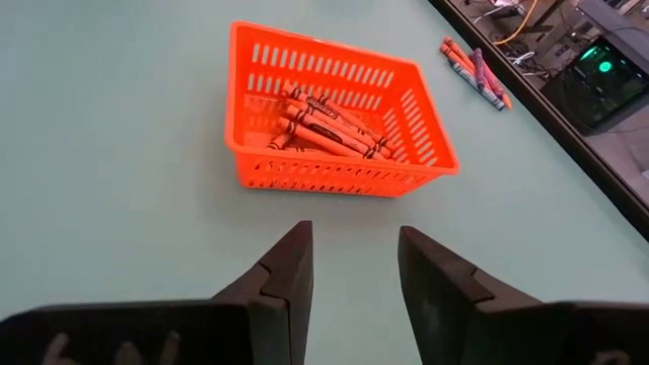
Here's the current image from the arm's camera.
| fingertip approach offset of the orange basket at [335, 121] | 16.1 centimetres. |
